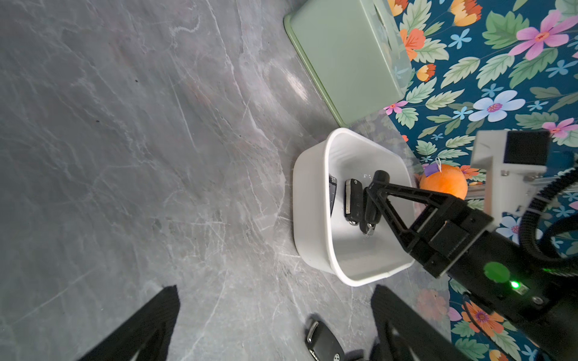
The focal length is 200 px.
my fingertips and the black flip key at (354, 188): how far apart? Don't use digits.
Answer: Twenty-five centimetres.
my fingertips and the white storage box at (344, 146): how far apart? Don't use digits.
Answer: Twenty-one centimetres.
